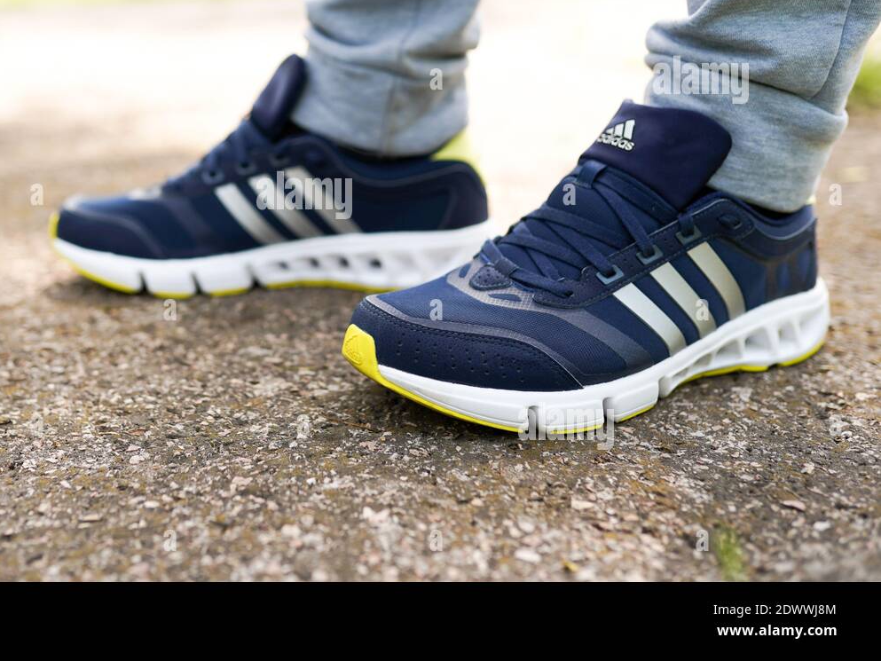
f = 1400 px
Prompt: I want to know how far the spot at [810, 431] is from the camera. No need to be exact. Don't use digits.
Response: seventy-three centimetres

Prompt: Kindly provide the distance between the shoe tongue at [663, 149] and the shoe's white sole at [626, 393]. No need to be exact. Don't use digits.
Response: thirteen centimetres

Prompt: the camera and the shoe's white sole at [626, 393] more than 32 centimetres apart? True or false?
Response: true

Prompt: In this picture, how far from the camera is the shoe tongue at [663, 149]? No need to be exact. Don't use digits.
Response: seventy-six centimetres

